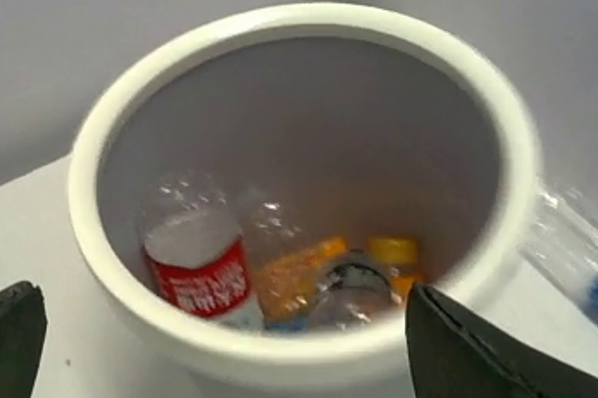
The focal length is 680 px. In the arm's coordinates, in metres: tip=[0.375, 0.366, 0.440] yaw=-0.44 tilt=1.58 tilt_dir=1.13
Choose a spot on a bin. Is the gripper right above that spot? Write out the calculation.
Bin: at (354, 111)
Where the gripper would land: below the image
Offset right in the image ~ 0.055 m
Offset up in the image ~ 0.285 m
Image right, in the arm's axes = (cos(yaw), sin(yaw)) = (cos(-0.44), sin(-0.44)) = (0.905, -0.426)
Image up, in the arm's axes = (-sin(yaw), cos(yaw)) = (0.426, 0.905)
Move = offset right * image right + offset up * image up = 0.055 * (0.905, -0.426) + 0.285 * (0.426, 0.905) = (0.171, 0.234) m
Goal = tip + move = (0.375, 0.366) + (0.171, 0.234) = (0.546, 0.600) m
Length of the move = sqrt(0.171**2 + 0.234**2) = 0.290 m
Lined up (within 0.02 m)? 0.290 >= 0.02, so no
